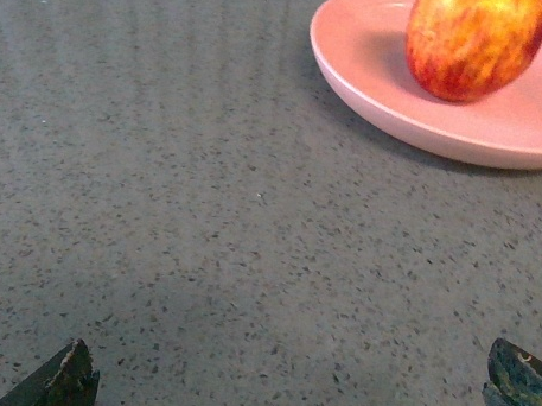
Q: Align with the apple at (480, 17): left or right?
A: Right
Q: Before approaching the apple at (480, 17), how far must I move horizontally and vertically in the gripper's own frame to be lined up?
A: Right: 0.11 m, up: 0.05 m
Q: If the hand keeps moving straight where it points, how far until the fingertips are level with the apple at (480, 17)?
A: Roughly 0.18 m
